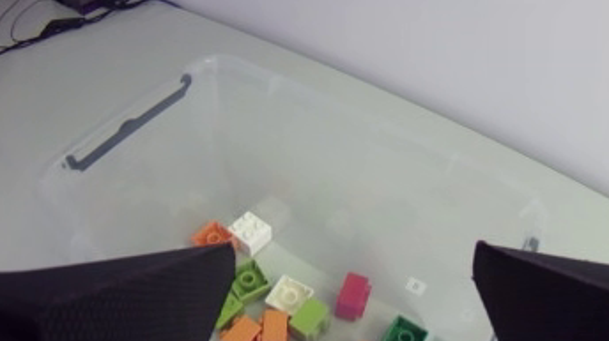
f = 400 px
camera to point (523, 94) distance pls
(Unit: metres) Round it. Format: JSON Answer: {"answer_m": 0.47}
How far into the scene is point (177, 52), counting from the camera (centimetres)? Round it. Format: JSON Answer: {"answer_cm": 66}
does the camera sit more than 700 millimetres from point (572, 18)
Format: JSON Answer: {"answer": false}
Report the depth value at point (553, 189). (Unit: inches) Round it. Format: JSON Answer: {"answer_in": 18}
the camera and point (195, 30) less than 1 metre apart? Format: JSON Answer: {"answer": true}
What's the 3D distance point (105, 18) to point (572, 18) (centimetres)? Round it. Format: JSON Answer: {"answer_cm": 87}
